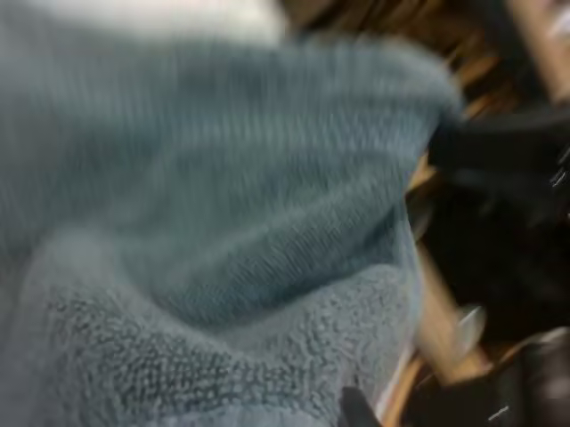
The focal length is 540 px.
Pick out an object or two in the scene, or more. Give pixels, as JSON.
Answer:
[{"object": "towel", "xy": [223, 223]}]

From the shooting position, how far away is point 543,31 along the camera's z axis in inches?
28.61

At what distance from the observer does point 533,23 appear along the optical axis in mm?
718
